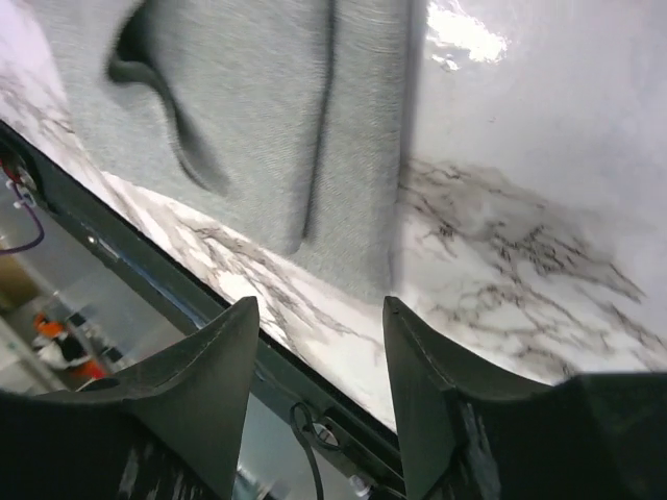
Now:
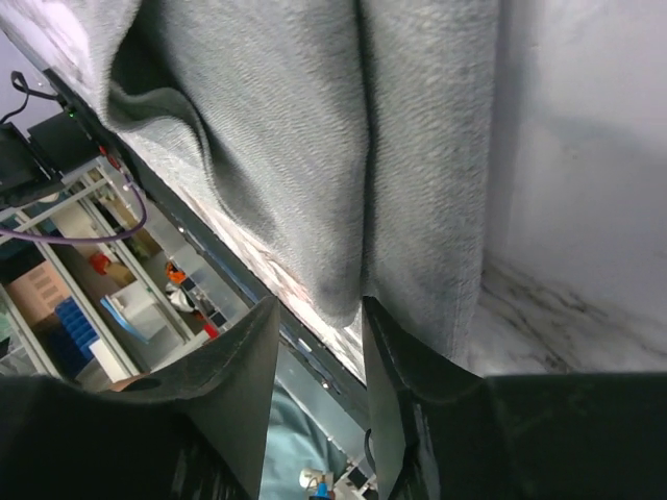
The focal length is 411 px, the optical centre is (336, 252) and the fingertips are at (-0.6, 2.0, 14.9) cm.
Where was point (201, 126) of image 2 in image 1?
[168, 98]
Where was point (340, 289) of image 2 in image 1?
[294, 212]
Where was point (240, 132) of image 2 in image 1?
[210, 97]
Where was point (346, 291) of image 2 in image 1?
[298, 213]
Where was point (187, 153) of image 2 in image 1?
[152, 121]
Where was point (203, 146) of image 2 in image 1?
[170, 113]
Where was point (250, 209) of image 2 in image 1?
[208, 169]
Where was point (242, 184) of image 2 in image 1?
[201, 149]
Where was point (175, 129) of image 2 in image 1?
[147, 97]
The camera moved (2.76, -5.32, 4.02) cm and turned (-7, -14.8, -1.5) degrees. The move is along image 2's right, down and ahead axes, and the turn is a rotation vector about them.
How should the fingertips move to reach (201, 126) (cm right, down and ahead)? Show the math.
Match in image 1: (168, 98)
Lens distortion: small
Corrected for the turn = (168, 98) rotated by (7, 14.8, 1.5) degrees = (281, 47)
Disparity in x = 281 - 201 = 80 px
Pixels from centre = 281 - 336 = -55 px
Depth = (focal length * move right - pixels from centre * move ahead) / disparity = (411 * 2.76 - (-55) * 4.02) / 80 = (1134.36 - (-221.1)) / 80 = 1355.46 / 80 = 16.9 cm
Right of the camera = (x - centre x) * depth / focal length = (201 - 336) * 16.9 / 411 = -5.6 cm
Down from the camera = (y - centre y) * depth / focal length = (126 - 252) * 16.9 / 411 = -5.2 cm
From the fingertips = (right, down, depth) - fingertips = (-5.6, -5.2, 16.9) - (-0.6, 2.0, 14.9) = (-5.0, -7.2, 2.0) cm
Between the fingers? no
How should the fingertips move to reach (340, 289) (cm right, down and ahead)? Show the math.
Match in image 1: (294, 212)
Lens distortion: small
Corrected for the turn = (294, 212) rotated by (7, 14.8, 1.5) degrees = (403, 160)
Disparity in y = 160 - 289 = -129 px
Pixels from centre = 160 - 252 = -92 px
Depth = (focal length * move down - pixels from centre * move ahead) / disparity = (411 * (-5.32) - (-92) * 4.02) / (-129) = (-2186.52 - (-369.84)) / (-129) = -1816.68 / (-129) = 14.1 cm
Right of the camera = (x - centre x) * depth / focal length = (340 - 336) * 14.1 / 411 = 0.1 cm
Down from the camera = (y - centre y) * depth / focal length = (289 - 252) * 14.1 / 411 = 1.3 cm
From the fingertips = (right, down, depth) - fingertips = (0.1, 1.3, 14.1) - (-0.6, 2.0, 14.9) = (0.7, -0.7, -0.8) cm
Between the fingers? maybe
